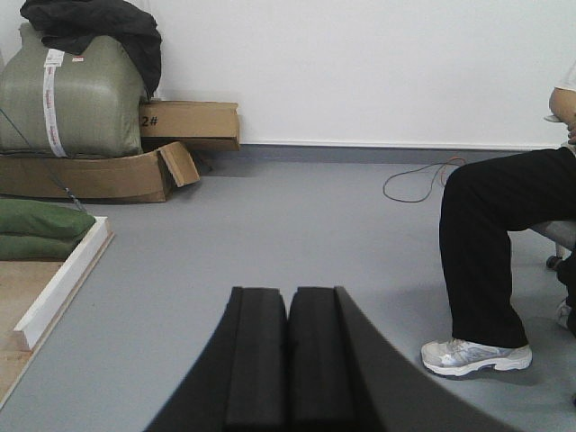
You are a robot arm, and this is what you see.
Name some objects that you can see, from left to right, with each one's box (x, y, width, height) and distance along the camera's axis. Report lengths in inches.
- large green sack: [0, 22, 146, 136], 75.9 in
- cardboard box: [0, 141, 200, 61], 80.4 in
- green fabric bag: [0, 199, 95, 40], 63.2 in
- green fabric bag: [0, 234, 80, 26], 64.2 in
- large green sack: [0, 199, 95, 61], 63.5 in
- black jacket: [20, 0, 141, 95], 79.3 in
- cardboard box: [140, 101, 99, 50], 87.2 in
- white sneaker: [421, 338, 111, 38], 48.3 in
- gray office chair: [531, 220, 45, 50], 45.7 in
- white sneaker: [556, 299, 16, 30], 56.0 in

